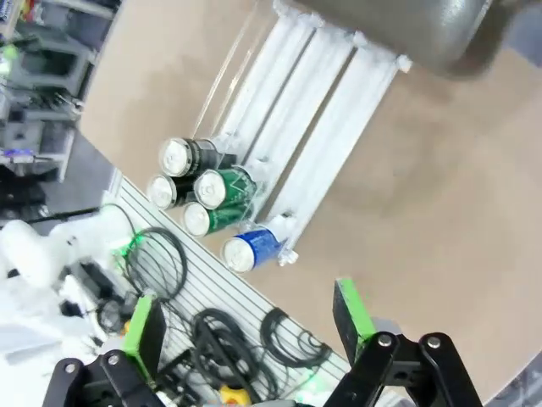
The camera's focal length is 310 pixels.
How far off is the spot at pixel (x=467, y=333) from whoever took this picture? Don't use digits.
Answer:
four hundred ten millimetres
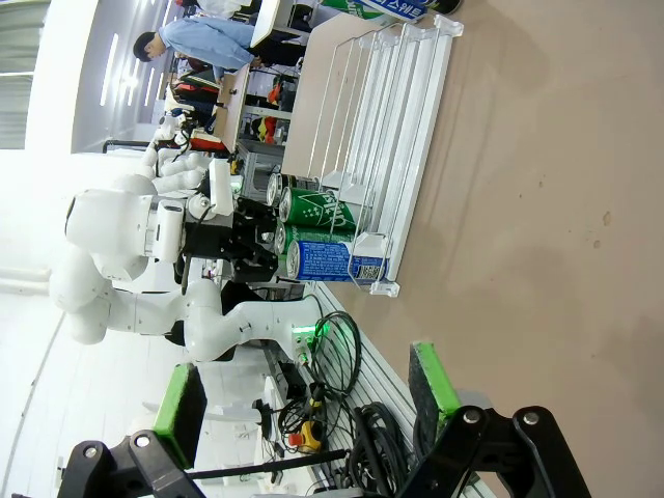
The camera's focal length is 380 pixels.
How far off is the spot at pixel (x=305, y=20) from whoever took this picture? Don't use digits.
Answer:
three thousand seven hundred sixty millimetres
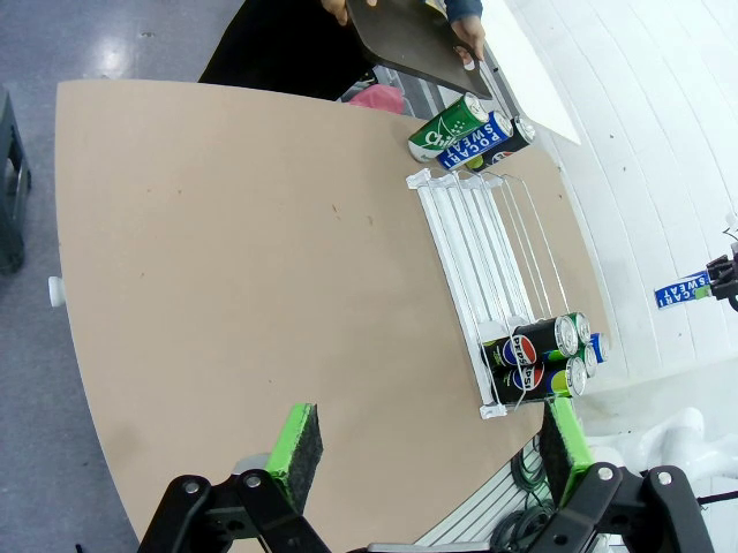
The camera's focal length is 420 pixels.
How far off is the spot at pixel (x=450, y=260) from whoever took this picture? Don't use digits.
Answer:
six hundred fifteen millimetres
